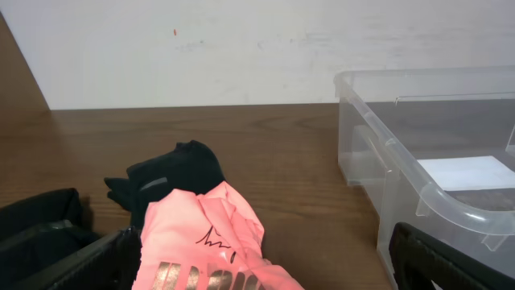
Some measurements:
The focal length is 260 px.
<question>If you cut the photo in half but wanted to keep the part of the container at x=426, y=138, which half would you throw away, left or right? Return JSON.</question>
<answer>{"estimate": "left"}</answer>
<question>Suppose the left side of the image were blacked out. Would the part of the container at x=426, y=138 be hidden? Return JSON.</question>
<answer>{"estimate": "no"}</answer>
